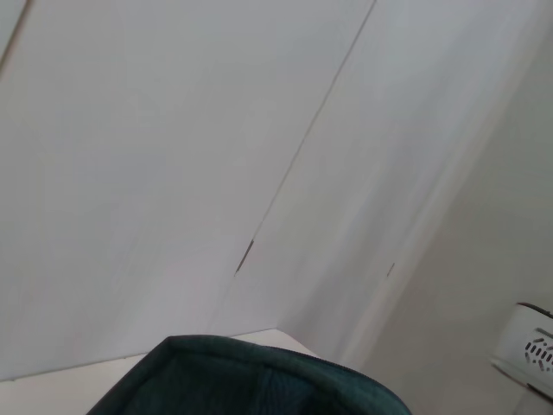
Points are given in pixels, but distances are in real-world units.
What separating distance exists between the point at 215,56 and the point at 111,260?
180mm

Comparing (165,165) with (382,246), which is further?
(382,246)

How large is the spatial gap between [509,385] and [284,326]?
0.81 meters

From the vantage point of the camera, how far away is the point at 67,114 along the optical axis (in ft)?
1.07

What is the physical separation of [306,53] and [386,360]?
3.715 feet

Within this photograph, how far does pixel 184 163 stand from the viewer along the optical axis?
43.6 cm

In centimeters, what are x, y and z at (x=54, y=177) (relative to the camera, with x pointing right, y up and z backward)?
(-13.9, 2.1, -34.0)

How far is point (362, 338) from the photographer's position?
50.77 inches

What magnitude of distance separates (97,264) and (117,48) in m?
0.17

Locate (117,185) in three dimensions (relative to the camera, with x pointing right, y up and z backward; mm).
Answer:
(-113, 18, -387)

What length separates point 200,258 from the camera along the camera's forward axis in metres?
0.53

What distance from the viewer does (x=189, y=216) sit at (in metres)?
0.48

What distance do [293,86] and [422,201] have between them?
684mm

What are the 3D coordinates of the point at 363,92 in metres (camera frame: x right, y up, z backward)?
(0.112, 0.142, -0.642)

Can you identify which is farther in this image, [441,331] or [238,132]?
[441,331]

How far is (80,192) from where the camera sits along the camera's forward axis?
0.36 meters

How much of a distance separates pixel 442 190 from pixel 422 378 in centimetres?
52.1

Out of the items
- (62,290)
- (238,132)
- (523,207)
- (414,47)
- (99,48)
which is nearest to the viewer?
(99,48)

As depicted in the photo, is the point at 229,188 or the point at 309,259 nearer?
the point at 229,188

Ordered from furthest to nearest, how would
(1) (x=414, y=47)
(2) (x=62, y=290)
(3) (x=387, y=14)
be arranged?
(1) (x=414, y=47)
(3) (x=387, y=14)
(2) (x=62, y=290)

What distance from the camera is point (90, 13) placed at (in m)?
0.31

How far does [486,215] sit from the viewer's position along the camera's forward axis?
138.2cm

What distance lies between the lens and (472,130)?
46.52 inches
